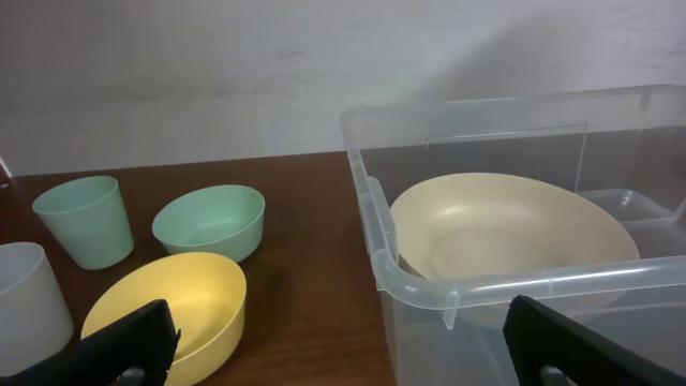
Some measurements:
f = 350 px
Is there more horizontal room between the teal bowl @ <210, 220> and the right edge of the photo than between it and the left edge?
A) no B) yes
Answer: B)
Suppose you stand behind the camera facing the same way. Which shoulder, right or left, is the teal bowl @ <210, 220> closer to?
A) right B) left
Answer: B)
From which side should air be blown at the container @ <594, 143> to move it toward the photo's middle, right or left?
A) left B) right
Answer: B)
